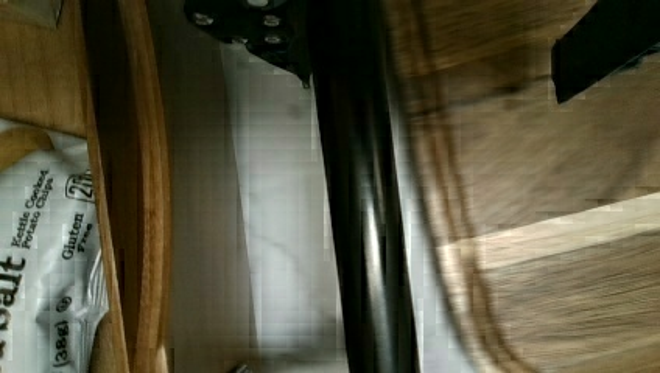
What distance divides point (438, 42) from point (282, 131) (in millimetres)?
79

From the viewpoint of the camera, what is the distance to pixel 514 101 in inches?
8.09

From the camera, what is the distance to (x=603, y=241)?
20.5cm

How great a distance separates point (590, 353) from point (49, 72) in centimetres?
27.0

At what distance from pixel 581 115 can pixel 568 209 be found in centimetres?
4.0

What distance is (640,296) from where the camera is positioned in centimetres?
20.6

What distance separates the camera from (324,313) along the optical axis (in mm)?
222

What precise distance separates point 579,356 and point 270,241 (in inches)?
5.68

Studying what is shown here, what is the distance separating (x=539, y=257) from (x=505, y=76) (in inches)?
3.09

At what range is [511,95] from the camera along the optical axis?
20.5 centimetres

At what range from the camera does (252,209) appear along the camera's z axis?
0.730ft

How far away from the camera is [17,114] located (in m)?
0.22

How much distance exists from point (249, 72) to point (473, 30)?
101 mm

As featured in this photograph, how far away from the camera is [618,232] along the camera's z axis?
0.20 m

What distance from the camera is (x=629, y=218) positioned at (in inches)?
8.08

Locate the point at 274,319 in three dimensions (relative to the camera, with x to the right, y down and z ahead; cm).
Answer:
(-2.9, 6.4, 22.3)

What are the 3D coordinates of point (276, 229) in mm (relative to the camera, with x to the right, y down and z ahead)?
(-28, 22, 222)

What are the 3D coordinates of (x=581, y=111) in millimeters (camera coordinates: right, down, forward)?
(104, -30, 205)
